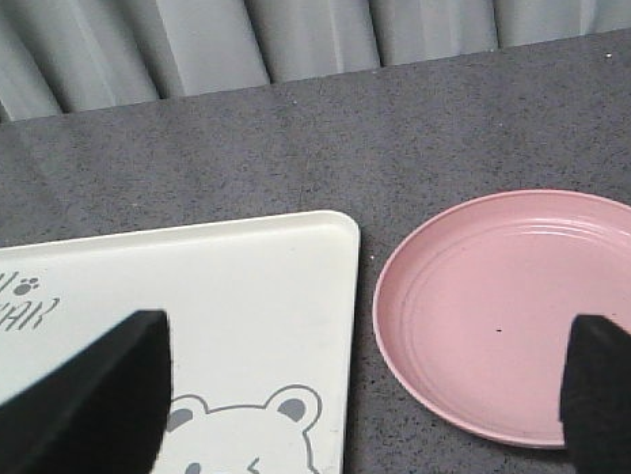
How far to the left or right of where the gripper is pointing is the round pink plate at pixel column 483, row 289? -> Right: 77 millimeters.
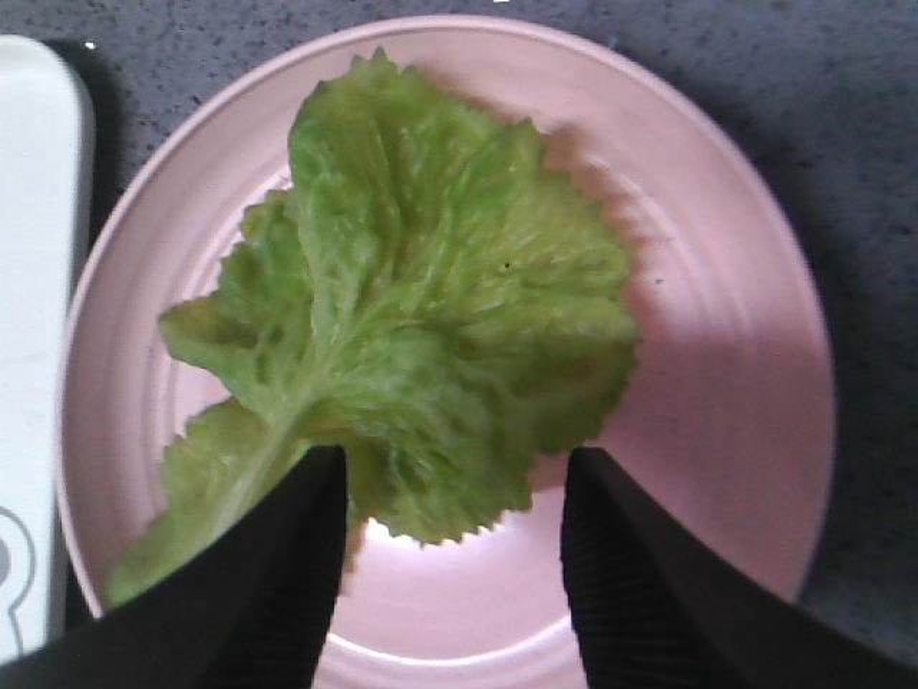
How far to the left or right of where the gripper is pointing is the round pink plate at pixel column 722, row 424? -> Right: 65 millimeters.
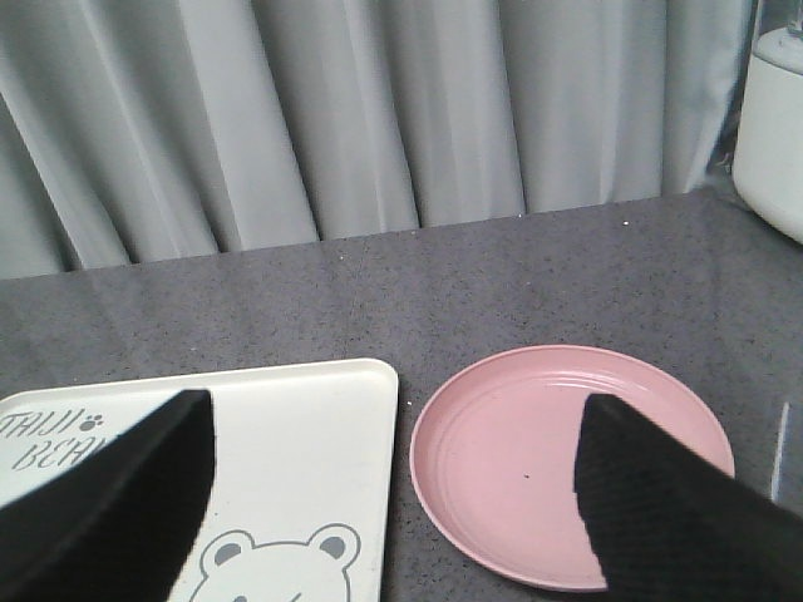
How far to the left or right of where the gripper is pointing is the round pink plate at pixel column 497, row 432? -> Right: 74 millimeters.
